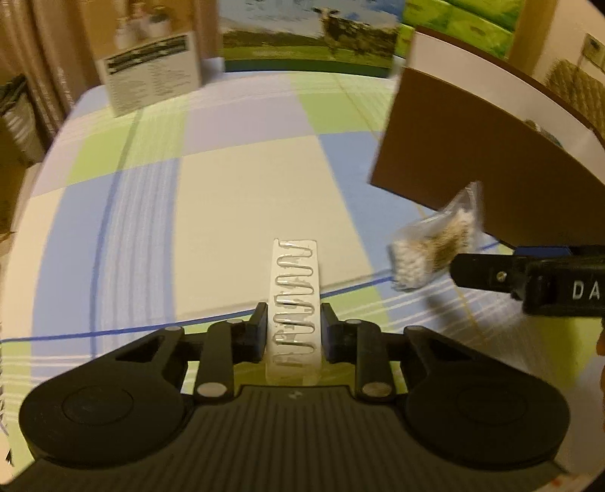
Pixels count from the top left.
Of pixel [115, 202] and pixel [92, 279], the one with the larger depth is pixel [115, 202].
The estimated distance from pixel [115, 202] to pixel [92, 279] is 82 millimeters.
Comparing how far pixel [138, 77] and pixel [382, 251] are from the camera, the farther is pixel [138, 77].
Measured from the camera, pixel [294, 184] is 252 millimeters away.
A straight line from pixel [245, 214] to pixel [294, 184] would be 54 millimeters long.
The camera is separated from pixel [480, 193] by 199 millimeters.
From where the picture was taken, pixel [245, 214] is about 231 millimeters away.
